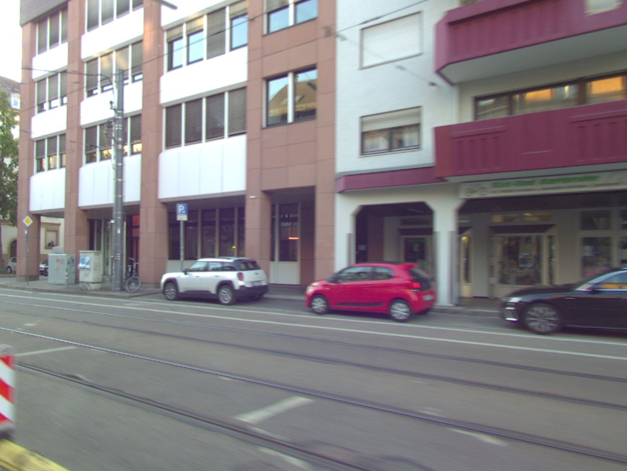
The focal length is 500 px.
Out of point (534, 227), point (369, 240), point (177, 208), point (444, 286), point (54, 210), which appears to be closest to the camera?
point (444, 286)

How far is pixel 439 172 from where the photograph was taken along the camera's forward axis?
1448 cm

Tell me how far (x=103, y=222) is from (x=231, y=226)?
11.6 meters

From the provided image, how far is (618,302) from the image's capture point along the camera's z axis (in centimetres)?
1061

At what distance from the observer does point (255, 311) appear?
15061 millimetres

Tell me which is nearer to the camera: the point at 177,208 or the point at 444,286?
the point at 444,286

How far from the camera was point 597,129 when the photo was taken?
11.9 meters

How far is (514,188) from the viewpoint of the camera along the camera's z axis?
1387 centimetres

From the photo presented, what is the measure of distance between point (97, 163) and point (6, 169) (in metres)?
23.5

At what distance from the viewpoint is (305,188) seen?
17105 millimetres

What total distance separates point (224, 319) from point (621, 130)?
9721 mm

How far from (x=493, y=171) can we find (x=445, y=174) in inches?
43.6

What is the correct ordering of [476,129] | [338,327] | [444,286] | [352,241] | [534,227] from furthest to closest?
[534,227] > [352,241] > [444,286] > [476,129] > [338,327]

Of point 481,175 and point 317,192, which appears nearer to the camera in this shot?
point 481,175

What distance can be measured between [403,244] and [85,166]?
16225mm

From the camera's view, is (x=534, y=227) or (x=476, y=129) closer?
(x=476, y=129)

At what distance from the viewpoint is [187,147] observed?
2053 cm

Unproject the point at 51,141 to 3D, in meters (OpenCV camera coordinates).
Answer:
(-14.41, -5.09, 25.82)

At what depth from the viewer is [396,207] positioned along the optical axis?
52.3 ft

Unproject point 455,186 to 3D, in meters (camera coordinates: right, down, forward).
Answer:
(3.90, -1.33, 14.72)

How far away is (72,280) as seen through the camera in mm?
23249

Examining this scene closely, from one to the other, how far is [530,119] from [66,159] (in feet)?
70.2

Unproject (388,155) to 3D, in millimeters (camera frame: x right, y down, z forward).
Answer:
(2227, -2380, 15715)
